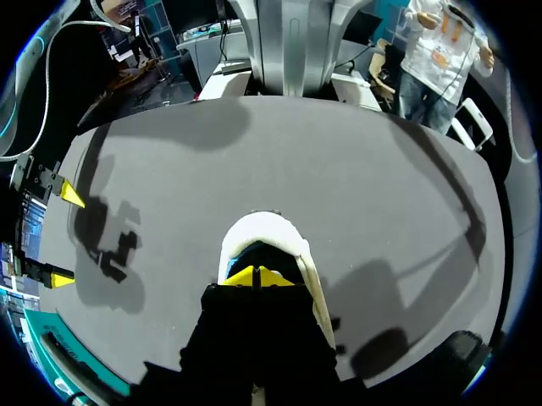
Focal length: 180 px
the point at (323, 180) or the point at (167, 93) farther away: point at (167, 93)
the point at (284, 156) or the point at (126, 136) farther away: point at (126, 136)
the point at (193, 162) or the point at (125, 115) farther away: point at (125, 115)
